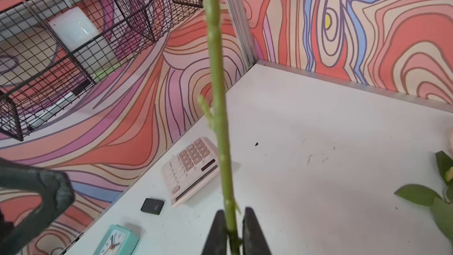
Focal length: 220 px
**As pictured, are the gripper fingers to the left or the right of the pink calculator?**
Right

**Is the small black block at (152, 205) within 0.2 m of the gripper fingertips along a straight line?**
No

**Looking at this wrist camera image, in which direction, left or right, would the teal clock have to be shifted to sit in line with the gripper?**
Right

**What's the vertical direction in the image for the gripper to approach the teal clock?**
Down

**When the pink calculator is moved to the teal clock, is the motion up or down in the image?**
Down

